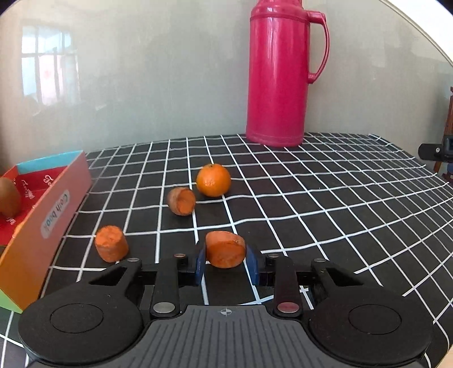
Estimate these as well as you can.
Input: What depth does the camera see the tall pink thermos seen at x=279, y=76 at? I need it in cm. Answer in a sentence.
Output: The range from the camera to the tall pink thermos seen at x=279, y=76 is 35.1 cm.
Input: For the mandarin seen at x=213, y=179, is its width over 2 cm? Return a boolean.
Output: true
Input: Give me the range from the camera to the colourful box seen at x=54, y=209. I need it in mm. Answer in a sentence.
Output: Seen from the camera, the colourful box seen at x=54, y=209 lies at a depth of 173 mm.
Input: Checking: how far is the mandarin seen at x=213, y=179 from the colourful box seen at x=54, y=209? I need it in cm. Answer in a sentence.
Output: Measured point to point, the mandarin seen at x=213, y=179 and the colourful box seen at x=54, y=209 are 19.0 cm apart.
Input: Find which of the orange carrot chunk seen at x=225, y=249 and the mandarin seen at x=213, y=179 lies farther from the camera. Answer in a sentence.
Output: Of the two, the orange carrot chunk seen at x=225, y=249 and the mandarin seen at x=213, y=179, the farther is the mandarin.
